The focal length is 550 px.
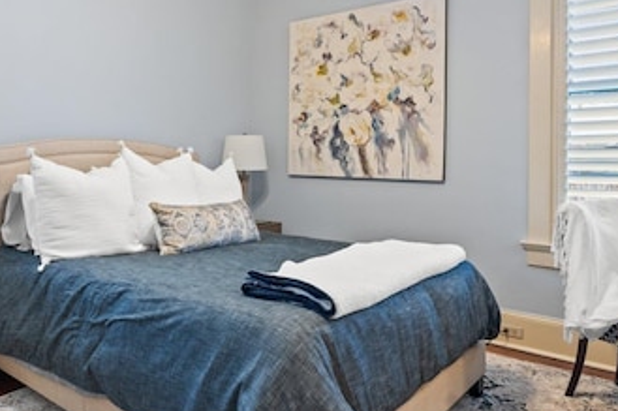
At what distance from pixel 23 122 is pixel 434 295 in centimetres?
235

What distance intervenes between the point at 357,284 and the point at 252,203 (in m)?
2.80

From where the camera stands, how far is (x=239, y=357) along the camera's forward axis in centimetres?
155

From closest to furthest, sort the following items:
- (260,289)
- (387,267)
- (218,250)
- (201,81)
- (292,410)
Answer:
(292,410) → (260,289) → (387,267) → (218,250) → (201,81)

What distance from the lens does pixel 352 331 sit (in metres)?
1.74

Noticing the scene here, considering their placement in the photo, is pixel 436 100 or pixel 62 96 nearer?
pixel 62 96

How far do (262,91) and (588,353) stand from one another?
288 cm

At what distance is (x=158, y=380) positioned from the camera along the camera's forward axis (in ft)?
5.61

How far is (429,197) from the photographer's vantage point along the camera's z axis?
12.4 feet

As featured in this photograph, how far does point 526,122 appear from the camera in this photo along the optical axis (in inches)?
135

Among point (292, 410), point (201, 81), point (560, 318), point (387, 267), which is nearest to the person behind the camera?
point (292, 410)

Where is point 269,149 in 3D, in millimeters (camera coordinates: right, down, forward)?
(-347, -461, 4513)

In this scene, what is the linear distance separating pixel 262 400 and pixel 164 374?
426mm

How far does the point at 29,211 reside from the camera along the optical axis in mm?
2507

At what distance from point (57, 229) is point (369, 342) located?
5.14 ft

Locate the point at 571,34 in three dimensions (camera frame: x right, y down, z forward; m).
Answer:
(1.41, -0.94, 3.29)

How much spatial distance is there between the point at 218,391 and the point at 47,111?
2.24 meters

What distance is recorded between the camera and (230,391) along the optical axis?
1528 mm

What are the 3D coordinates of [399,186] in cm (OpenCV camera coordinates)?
(59, -13, 390)

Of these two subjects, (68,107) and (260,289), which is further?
(68,107)

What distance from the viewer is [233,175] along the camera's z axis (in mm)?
3574

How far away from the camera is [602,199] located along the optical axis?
109 inches

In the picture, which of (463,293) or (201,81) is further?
(201,81)
